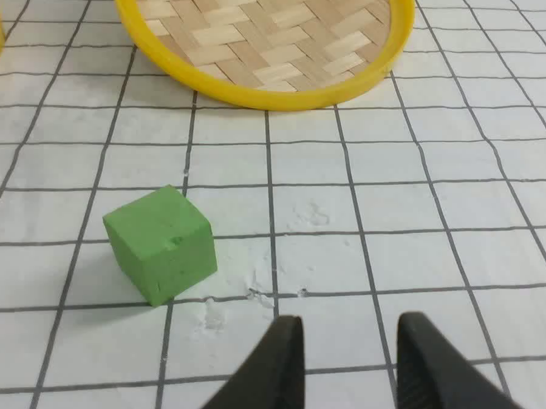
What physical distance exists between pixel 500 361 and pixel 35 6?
1.467 ft

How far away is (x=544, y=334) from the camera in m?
0.24

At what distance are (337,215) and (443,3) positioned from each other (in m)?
0.30

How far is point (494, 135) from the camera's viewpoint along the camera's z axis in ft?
1.17

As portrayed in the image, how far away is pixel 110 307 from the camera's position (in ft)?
0.84

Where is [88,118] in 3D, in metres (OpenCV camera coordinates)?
(-0.116, -0.055, 0.364)

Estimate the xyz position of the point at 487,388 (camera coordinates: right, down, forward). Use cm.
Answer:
(3.3, 2.8, 8.1)

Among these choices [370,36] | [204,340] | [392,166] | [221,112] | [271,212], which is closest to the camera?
[204,340]

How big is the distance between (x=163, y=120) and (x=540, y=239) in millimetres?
239

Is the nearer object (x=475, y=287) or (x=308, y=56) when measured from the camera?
(x=475, y=287)

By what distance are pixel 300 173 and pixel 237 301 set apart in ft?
0.32

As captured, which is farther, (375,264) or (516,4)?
(516,4)

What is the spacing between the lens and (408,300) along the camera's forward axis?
25.7cm

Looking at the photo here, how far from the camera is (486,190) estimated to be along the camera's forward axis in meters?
0.32

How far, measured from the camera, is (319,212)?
30.2cm

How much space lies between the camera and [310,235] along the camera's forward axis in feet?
0.95

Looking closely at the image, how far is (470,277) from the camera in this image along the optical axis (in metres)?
0.27

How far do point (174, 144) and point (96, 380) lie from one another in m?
0.16

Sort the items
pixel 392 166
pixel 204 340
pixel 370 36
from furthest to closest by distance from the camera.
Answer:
pixel 370 36 > pixel 392 166 > pixel 204 340

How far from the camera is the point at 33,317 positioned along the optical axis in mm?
254

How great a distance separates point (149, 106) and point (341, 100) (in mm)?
128

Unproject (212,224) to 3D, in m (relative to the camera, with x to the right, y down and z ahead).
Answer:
(-0.032, 0.011, 0.296)

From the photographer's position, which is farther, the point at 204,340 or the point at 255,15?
the point at 255,15
